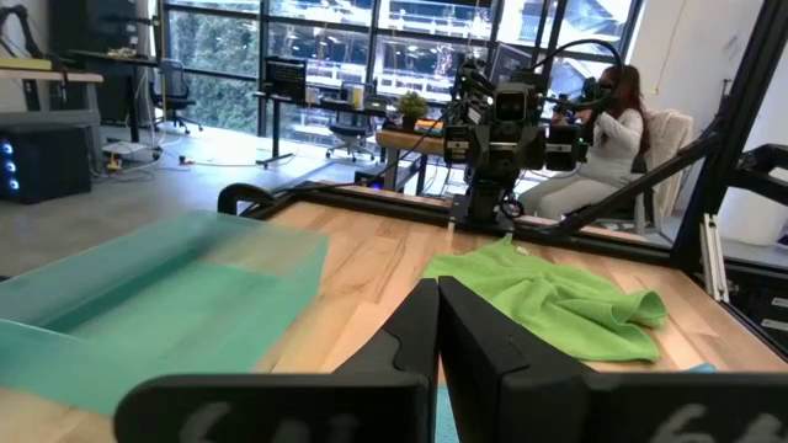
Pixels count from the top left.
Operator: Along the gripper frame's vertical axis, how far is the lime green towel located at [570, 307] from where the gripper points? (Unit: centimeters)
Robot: You'd move 19 centimeters down.
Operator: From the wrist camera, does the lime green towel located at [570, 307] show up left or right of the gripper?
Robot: The lime green towel located at [570, 307]? right.
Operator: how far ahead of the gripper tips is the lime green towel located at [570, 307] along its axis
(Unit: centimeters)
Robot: That'd be 30 centimeters.
